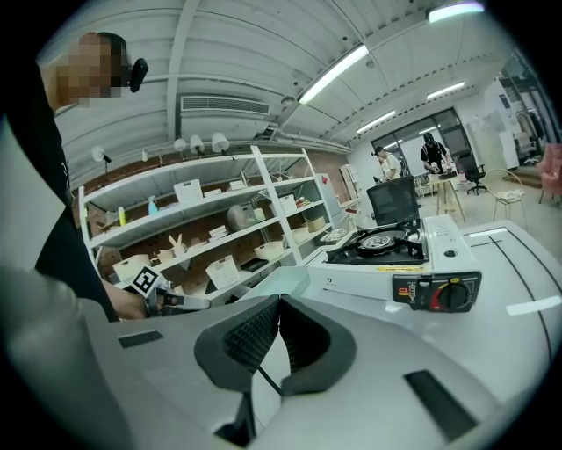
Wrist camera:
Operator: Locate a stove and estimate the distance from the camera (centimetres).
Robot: (395, 250), 21.2cm
